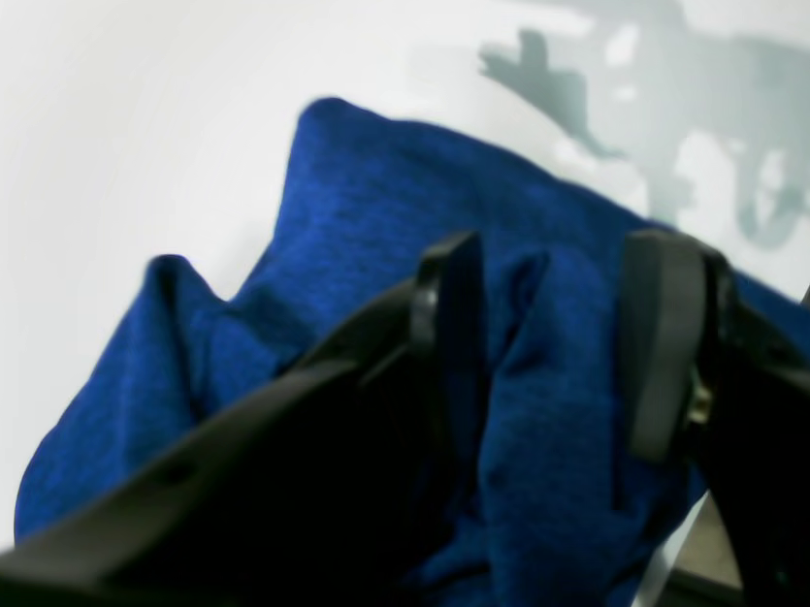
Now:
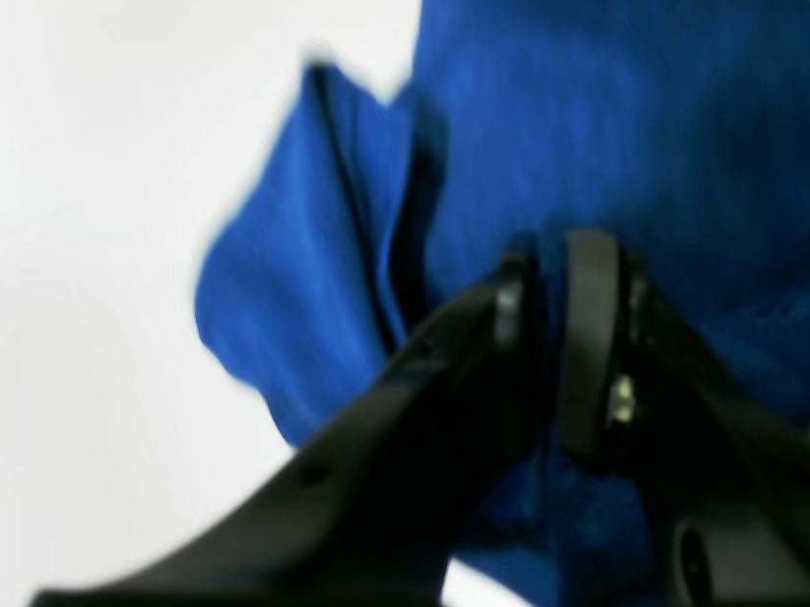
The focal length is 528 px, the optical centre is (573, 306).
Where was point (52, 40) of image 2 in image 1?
out of view
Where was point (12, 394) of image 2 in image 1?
out of view
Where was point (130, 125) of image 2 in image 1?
out of view
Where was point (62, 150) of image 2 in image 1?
out of view
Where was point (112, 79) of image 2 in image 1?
out of view
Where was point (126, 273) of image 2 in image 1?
out of view
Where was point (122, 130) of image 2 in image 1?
out of view
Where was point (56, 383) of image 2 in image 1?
out of view
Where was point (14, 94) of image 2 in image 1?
out of view
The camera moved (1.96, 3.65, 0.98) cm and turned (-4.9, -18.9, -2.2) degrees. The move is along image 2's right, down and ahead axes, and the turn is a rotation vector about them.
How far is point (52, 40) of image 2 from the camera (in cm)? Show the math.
Same point in image 1: out of view, so can't triangulate
Depth by eye ≈ 21.6 cm
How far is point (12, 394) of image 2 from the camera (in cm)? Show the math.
Same point in image 1: out of view, so can't triangulate
Depth by eye ≈ 17.9 cm
